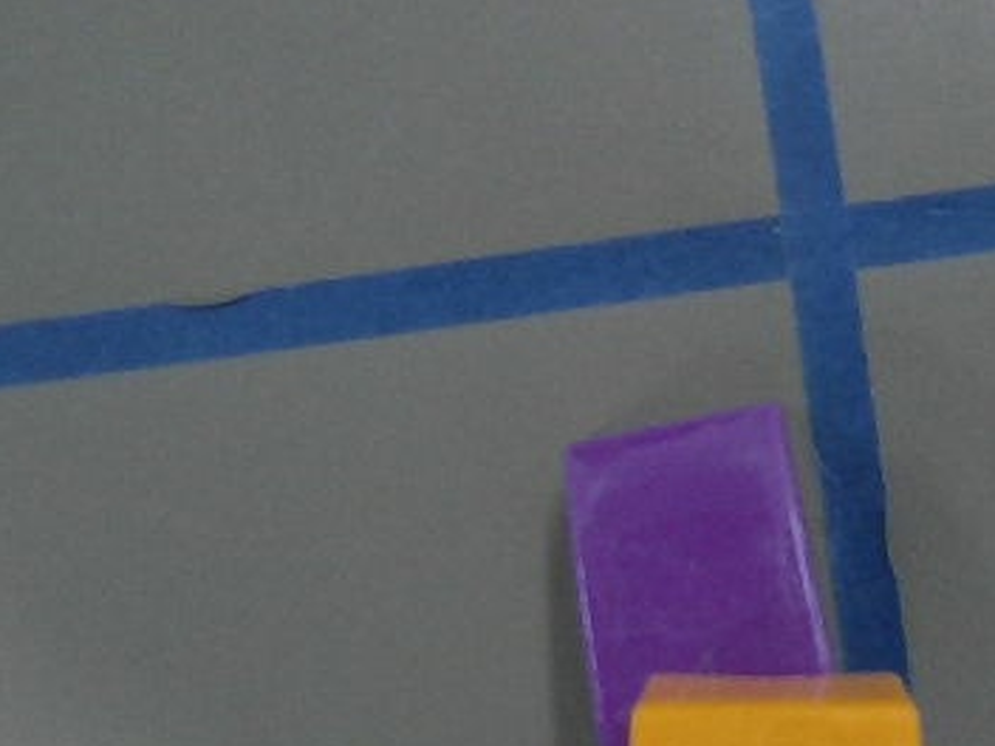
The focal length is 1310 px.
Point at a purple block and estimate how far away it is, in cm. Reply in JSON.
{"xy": [688, 521], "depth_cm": 17.6}
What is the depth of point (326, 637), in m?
0.203
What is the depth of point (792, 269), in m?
0.199
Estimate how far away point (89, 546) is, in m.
0.207
